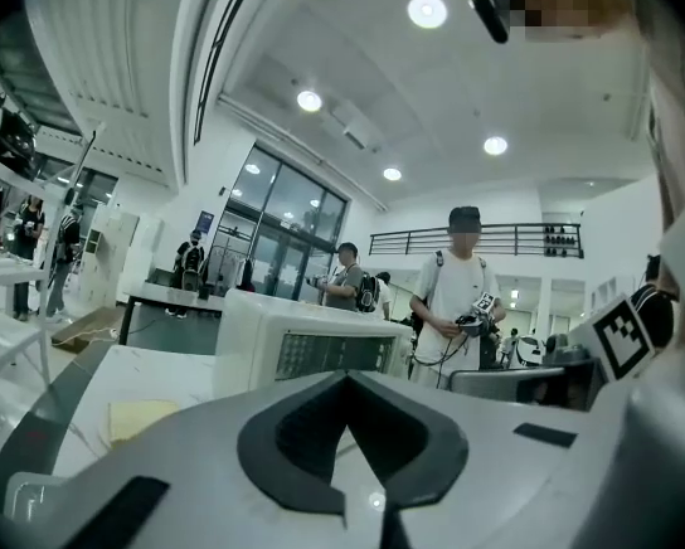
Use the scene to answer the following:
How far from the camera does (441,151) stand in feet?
12.498

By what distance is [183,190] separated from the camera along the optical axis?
2.945 m

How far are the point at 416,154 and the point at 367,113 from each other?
60.17 inches

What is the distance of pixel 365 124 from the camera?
3699mm

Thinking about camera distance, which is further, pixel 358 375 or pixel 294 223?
pixel 294 223

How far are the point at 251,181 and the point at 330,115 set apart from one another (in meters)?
2.380

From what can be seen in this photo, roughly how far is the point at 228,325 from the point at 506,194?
571.7 centimetres

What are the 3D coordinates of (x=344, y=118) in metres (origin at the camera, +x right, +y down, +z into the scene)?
(0.050, -3.519, 3.648)

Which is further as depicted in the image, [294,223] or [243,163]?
[294,223]

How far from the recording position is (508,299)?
11.442ft

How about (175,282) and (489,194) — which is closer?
(175,282)

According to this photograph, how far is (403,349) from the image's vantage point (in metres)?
0.451

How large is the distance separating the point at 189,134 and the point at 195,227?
1866 millimetres

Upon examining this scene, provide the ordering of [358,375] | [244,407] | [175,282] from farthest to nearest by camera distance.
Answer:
[175,282]
[358,375]
[244,407]

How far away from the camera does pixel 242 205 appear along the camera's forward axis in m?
3.932

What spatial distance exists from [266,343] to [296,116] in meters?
5.206

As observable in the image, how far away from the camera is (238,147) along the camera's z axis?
11.800ft

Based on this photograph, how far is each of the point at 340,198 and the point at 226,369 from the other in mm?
6084

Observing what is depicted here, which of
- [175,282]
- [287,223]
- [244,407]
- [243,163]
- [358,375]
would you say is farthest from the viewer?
[287,223]

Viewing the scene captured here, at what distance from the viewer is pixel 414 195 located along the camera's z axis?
17.962 feet

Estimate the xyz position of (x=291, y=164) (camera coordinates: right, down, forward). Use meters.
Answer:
(-1.352, -2.965, 4.638)

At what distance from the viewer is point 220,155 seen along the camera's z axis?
3360 millimetres

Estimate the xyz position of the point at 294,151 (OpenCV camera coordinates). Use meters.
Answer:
(-1.247, -3.210, 4.424)
